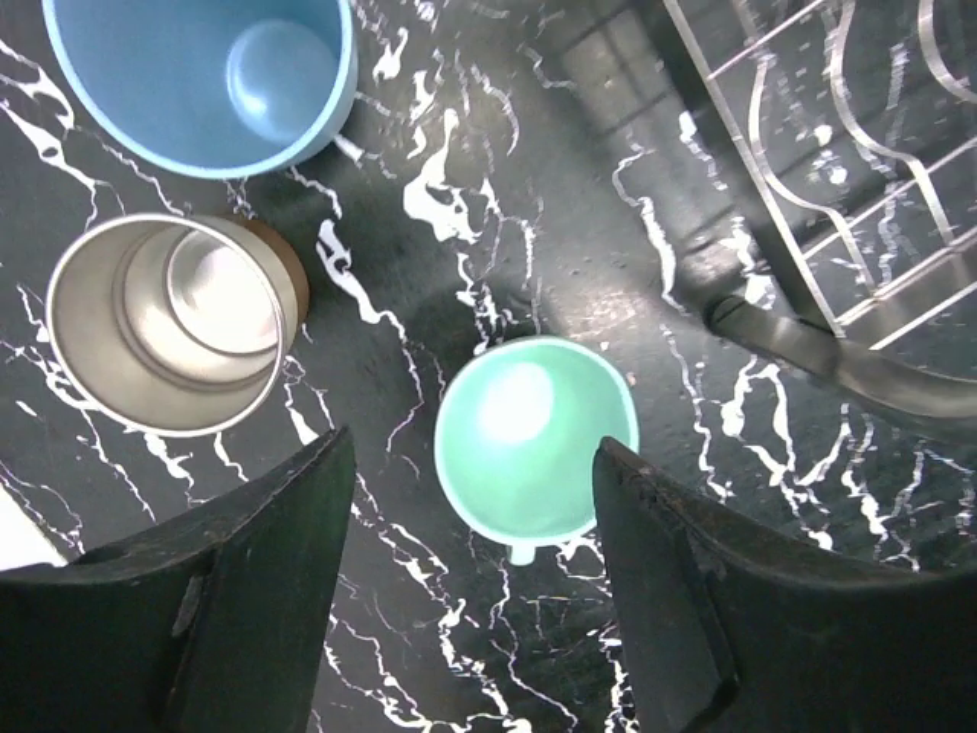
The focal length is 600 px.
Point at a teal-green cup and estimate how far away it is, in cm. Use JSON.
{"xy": [527, 413], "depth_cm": 30.6}
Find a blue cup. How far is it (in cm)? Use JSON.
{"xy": [211, 87], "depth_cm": 23.8}
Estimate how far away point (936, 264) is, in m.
0.307
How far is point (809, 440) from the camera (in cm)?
33.2
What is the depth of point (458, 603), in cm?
34.4
